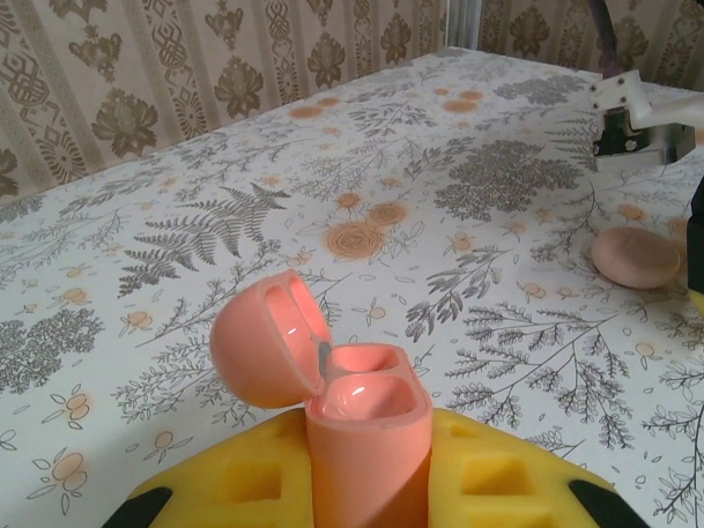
1. Q: distance between pixel column 178, row 434 and the coral charging case @ column 368, row 447 in mm?
185 millimeters
2. Is the coral charging case @ column 368, row 447 set back farther from the camera than pixel column 186, row 192?
no
3. Determine the distance from pixel column 598, row 235 to pixel column 249, row 424. In mm, please.
269 millimeters
4. Which has the lower depth value, pixel column 178, row 434 or pixel column 680, row 74?
pixel column 178, row 434
